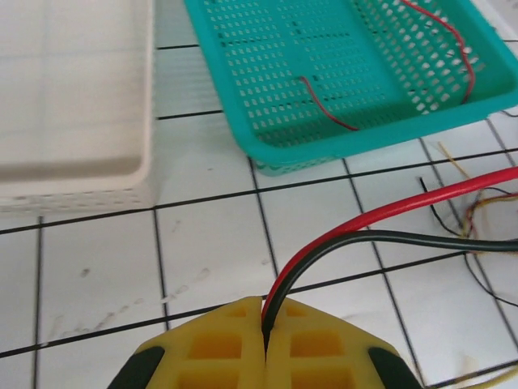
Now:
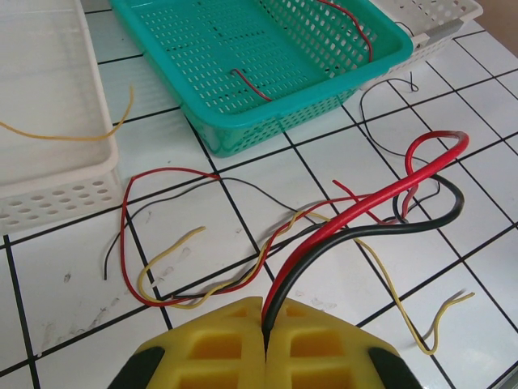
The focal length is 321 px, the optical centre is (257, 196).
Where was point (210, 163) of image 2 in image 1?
[252, 178]
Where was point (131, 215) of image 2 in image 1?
[159, 221]
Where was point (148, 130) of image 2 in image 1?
[197, 130]
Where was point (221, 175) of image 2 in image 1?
[261, 195]
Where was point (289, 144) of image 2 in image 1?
[345, 173]
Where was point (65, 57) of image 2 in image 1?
[134, 37]
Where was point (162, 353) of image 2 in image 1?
on the gripper
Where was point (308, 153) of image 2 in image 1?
[364, 188]
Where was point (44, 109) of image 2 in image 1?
[102, 91]
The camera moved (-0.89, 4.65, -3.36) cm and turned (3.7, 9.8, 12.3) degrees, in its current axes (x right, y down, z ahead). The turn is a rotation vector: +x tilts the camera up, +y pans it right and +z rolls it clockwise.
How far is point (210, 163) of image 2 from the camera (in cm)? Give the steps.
Match in image 1: (252, 178)
Lens distortion: small
Corrected for the turn = (252, 178) rotated by (-3.7, -9.8, -12.3) degrees = (195, 206)
Disparity in y = 206 - 163 = 43 px
Pixels from centre = 206 - 196 = 10 px
Depth = (focal length * move down - pixels from centre * move ahead) / disparity = (321 * 4.65 - 10 * (-3.36)) / 43 = (1492.65 - (-33.6)) / 43 = 1526.25 / 43 = 35.5 cm
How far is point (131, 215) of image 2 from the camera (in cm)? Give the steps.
Match in image 1: (159, 221)
Lens distortion: small
Corrected for the turn = (159, 221) rotated by (-3.7, -9.8, -12.3) degrees = (105, 273)
Disparity in y = 273 - 215 = 58 px
Pixels from centre = 273 - 196 = 77 px
Depth = (focal length * move down - pixels from centre * move ahead) / disparity = (321 * 4.65 - 77 * (-3.36)) / 58 = (1492.65 - (-258.72)) / 58 = 1751.37 / 58 = 30.2 cm
